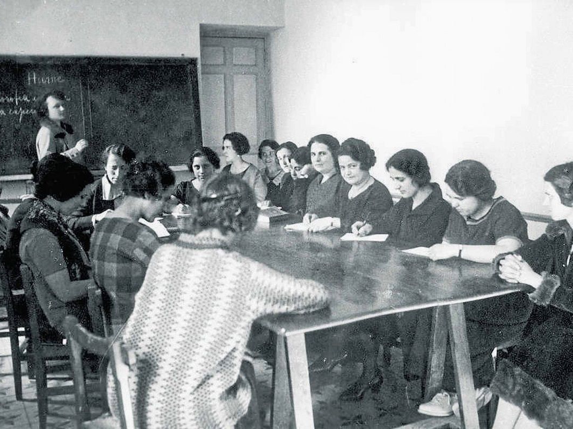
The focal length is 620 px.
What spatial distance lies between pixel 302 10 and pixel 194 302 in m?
4.81

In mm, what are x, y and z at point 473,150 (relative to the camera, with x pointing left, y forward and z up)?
(-1178, 3875, 400)

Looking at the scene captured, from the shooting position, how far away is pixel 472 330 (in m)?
2.43

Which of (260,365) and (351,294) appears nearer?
(351,294)

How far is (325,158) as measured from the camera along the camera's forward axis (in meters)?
3.95

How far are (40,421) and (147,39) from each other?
4.00 meters

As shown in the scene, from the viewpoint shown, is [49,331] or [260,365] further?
[260,365]

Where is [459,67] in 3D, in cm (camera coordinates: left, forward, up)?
(-111, 394, 94)

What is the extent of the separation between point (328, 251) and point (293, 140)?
11.5 feet

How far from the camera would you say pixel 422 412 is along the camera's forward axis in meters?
2.44

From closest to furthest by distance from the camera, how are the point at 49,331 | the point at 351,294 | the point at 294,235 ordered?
the point at 351,294
the point at 49,331
the point at 294,235

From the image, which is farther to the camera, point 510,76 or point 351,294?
point 510,76

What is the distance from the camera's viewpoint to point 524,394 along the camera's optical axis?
2.02m

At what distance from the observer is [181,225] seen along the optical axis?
149 inches

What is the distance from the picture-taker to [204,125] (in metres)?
6.17

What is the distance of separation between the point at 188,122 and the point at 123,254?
3.95 meters

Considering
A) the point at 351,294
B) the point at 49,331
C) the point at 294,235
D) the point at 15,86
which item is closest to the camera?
the point at 351,294

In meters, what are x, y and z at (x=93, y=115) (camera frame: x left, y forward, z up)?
(1.75, 5.57, 0.90)

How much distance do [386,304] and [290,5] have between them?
187 inches

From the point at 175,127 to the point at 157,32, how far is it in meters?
0.88

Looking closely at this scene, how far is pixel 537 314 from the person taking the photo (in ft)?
8.06

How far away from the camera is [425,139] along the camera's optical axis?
14.1ft

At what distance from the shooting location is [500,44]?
11.9 ft
